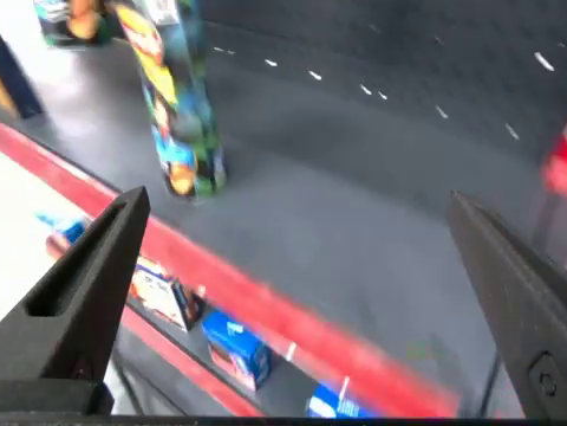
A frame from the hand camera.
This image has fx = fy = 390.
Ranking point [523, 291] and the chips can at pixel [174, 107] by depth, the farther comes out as the chips can at pixel [174, 107].
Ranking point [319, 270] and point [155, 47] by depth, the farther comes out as point [319, 270].
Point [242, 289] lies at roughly 329 millimetres from the camera.
